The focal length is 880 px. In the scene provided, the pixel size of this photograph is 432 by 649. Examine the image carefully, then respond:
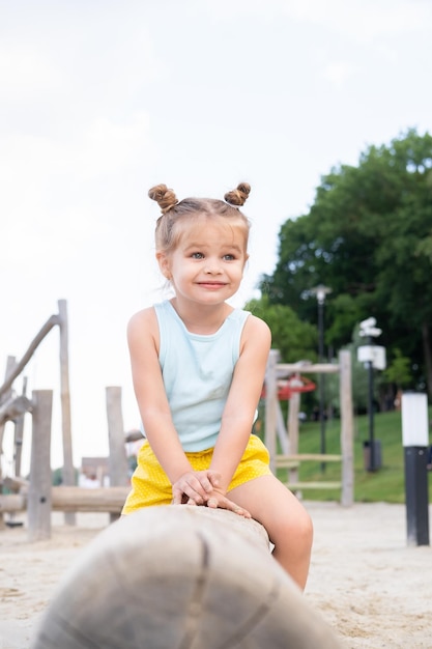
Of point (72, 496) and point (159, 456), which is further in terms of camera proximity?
point (72, 496)

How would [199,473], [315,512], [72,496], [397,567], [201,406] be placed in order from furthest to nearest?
1. [315,512]
2. [72,496]
3. [397,567]
4. [201,406]
5. [199,473]

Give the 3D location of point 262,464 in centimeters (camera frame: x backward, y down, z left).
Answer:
(-271, 43, -14)

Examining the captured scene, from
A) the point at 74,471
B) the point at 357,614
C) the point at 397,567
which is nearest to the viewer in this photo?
the point at 357,614

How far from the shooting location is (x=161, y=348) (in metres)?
2.74

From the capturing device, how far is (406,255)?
34625mm

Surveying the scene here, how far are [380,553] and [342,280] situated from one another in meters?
34.5

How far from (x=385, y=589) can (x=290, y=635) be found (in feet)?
12.8

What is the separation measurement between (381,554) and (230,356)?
4820 mm

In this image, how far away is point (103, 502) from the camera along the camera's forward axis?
8719mm

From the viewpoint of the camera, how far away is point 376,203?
38.8 metres

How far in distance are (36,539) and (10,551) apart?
0.71m

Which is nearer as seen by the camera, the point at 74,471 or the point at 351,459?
the point at 74,471

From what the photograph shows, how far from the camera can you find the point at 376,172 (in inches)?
1502

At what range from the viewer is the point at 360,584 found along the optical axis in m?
5.19

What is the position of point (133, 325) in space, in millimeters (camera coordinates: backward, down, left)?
(-2801, 2, 265)

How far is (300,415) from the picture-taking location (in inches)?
1505

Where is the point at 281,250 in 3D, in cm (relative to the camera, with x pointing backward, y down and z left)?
(-4459, -376, -332)

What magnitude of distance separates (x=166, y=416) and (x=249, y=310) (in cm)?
93

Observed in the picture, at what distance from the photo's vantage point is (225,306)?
2852mm

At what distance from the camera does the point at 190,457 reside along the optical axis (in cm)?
275

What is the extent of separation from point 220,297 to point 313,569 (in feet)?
12.4
